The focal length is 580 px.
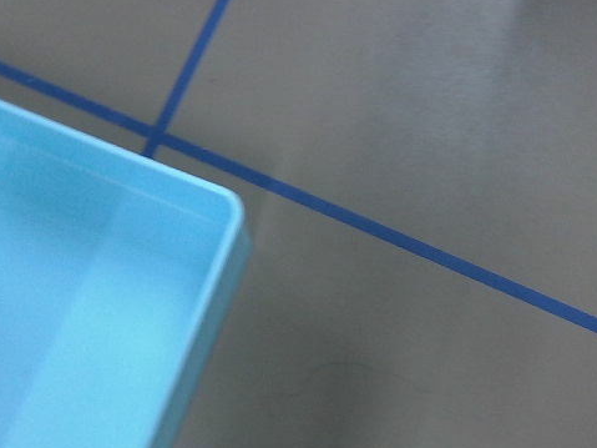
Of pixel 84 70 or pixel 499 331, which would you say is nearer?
pixel 499 331

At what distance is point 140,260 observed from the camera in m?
0.412

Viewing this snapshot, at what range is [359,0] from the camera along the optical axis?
0.446 meters

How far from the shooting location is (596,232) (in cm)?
40.2

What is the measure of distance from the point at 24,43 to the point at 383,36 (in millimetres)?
283

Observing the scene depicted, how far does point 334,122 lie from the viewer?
0.430 m

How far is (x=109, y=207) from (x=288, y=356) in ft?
0.552

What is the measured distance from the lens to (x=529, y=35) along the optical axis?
1.415 feet

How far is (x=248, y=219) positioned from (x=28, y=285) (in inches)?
6.63

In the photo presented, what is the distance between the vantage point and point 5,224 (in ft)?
1.398

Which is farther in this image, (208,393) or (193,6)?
(193,6)

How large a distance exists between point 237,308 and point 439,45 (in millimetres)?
247

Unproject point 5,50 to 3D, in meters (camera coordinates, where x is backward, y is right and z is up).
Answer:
(-0.464, -0.231, 0.137)

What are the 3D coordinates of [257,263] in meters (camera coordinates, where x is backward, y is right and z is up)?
(-0.416, -0.030, -0.029)

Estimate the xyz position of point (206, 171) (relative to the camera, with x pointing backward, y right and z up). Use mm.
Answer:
(-427, -68, 38)

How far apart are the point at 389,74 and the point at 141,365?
277 mm

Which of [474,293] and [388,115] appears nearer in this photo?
[474,293]

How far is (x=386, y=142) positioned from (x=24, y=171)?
10.56 inches

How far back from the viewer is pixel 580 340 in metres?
0.390

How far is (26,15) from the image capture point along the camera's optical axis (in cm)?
46.8

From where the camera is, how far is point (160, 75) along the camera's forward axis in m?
0.448
